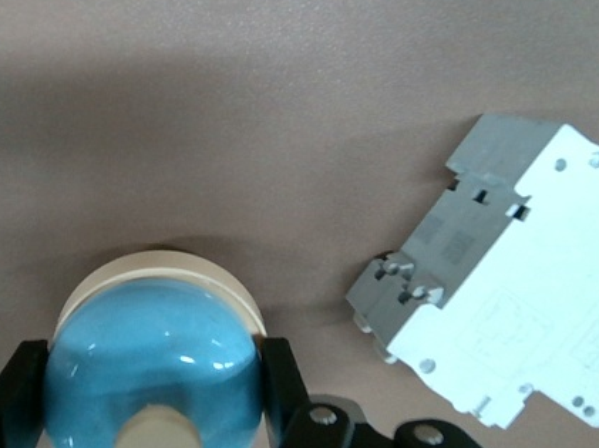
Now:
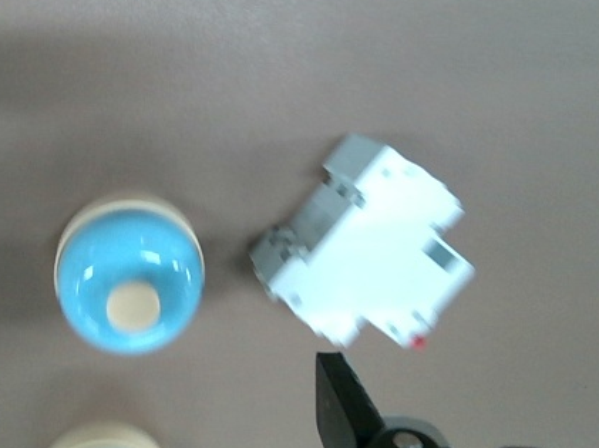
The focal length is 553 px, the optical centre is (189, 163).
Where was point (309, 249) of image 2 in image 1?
[445, 290]
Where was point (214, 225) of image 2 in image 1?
[292, 257]
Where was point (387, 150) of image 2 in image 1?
[566, 131]
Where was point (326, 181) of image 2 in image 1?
[452, 185]
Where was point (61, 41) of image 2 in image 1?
[65, 11]
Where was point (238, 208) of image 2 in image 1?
[326, 231]
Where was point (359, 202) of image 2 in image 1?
[521, 214]
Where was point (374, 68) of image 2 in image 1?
[514, 18]
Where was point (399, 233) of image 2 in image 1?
[585, 259]
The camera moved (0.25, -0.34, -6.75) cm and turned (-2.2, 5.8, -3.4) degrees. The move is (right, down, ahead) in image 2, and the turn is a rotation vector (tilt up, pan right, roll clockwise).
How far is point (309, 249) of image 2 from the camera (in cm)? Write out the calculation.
Same point in image 1: (445, 290)
Lens distortion: small
Corrected for the turn = (445, 290) rotated by (2.2, -5.8, 3.4) degrees = (371, 276)
Disparity in x = 371 - 309 = 62 px
Pixels from centre = 371 - 189 = 182 px
Depth = (focal length * move right - pixels from centre * move ahead) / disparity = (553 * 0.25 - 182 * (-6.75)) / 62 = (138.25 - (-1228.5)) / 62 = 1366.75 / 62 = 22.0 cm
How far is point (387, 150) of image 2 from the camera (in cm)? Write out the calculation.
Same point in image 1: (566, 131)
Lens distortion: small
Corrected for the turn = (566, 131) rotated by (2.2, -5.8, 3.4) degrees = (491, 132)
Disparity in x = 491 - 387 = 104 px
Pixels from centre = 491 - 189 = 302 px
Depth = (focal length * move right - pixels from centre * move ahead) / disparity = (553 * 0.25 - 302 * (-6.75)) / 104 = (138.25 - (-2038.5)) / 104 = 2176.75 / 104 = 20.9 cm
